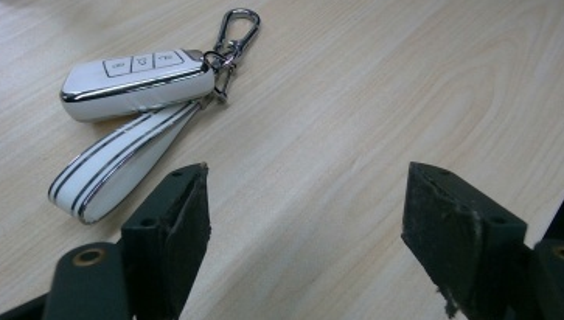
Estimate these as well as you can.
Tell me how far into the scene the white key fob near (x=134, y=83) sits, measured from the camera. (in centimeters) Depth: 14.7 centimeters.
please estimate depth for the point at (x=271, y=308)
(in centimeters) Approximately 12.6 centimeters.
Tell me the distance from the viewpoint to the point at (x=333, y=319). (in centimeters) I'd estimate 12.5 centimeters.
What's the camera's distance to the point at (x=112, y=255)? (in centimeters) 6.5 centimeters.
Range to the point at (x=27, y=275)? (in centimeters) Close to 12.9 centimeters.
